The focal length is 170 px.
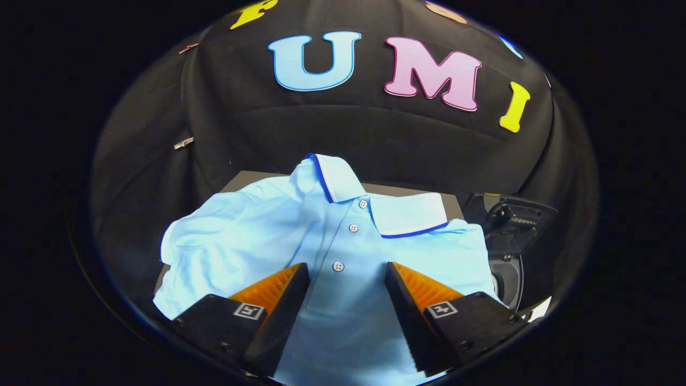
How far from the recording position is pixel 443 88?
1.443ft

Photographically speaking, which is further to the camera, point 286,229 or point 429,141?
point 429,141

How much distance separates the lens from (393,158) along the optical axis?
0.704 metres

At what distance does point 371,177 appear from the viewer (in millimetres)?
784

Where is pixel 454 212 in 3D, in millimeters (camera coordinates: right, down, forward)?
(157, 26, 218)

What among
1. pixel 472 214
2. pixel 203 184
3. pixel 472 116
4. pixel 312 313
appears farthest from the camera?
pixel 472 214

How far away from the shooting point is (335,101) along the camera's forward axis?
0.557 meters

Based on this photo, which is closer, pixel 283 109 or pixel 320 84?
pixel 320 84

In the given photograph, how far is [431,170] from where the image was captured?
708 mm

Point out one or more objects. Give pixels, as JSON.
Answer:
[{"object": "washing machine", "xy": [507, 275]}, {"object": "dark table", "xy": [252, 176]}, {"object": "light blue polo shirt", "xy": [257, 236]}]

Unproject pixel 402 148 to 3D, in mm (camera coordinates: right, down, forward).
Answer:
(225, -225, 663)

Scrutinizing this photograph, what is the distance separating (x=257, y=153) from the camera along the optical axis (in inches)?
29.68

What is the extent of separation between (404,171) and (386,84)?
438mm

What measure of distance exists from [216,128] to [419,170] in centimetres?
104.7

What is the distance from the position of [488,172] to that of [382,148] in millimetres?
572

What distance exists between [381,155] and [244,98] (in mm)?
701

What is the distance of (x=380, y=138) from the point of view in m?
0.646

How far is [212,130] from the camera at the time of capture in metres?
0.617
